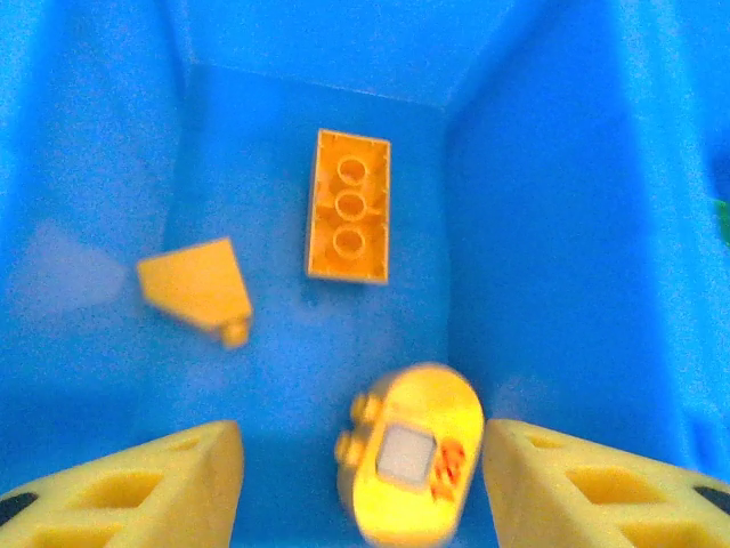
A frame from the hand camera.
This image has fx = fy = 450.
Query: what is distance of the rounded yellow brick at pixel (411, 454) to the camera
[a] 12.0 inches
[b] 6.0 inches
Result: b
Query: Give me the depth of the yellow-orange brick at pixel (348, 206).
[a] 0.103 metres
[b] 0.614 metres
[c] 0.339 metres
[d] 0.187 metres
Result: d
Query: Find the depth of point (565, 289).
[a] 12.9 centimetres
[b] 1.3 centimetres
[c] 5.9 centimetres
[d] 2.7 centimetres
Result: a
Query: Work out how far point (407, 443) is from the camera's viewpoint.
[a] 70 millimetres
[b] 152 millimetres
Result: b
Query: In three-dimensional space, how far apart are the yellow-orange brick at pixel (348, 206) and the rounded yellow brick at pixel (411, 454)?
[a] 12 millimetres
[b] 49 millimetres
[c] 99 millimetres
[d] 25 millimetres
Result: c
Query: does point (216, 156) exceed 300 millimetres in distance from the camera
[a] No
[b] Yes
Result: a
